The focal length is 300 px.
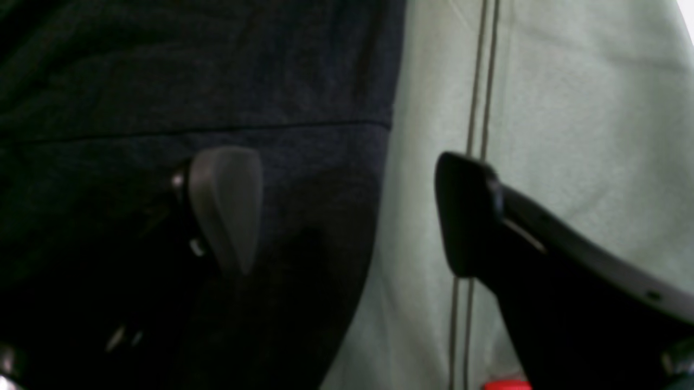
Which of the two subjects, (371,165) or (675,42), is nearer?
(371,165)

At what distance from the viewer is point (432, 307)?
15.2cm

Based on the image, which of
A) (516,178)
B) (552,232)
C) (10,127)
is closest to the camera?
(552,232)

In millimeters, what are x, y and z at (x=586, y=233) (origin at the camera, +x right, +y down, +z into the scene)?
(139, 22, 172)

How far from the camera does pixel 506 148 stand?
17.6cm

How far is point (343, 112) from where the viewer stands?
16.0cm

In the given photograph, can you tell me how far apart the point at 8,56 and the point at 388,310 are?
0.232m

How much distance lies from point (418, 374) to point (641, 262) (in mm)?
148

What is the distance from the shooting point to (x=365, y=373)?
14.3 centimetres

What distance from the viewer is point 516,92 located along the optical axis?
184 millimetres

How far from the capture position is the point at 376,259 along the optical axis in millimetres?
153

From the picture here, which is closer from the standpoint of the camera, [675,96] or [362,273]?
[362,273]

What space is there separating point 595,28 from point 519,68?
7.2 cm

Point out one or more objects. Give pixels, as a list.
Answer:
- shirt (190, 97)
- thin dark cord (476, 81)

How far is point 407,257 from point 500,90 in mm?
118

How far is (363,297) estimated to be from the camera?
0.148 meters

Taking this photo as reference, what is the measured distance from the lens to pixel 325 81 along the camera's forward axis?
0.165 metres

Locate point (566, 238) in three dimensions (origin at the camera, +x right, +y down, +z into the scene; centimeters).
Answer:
(4.6, 0.9, 6.2)
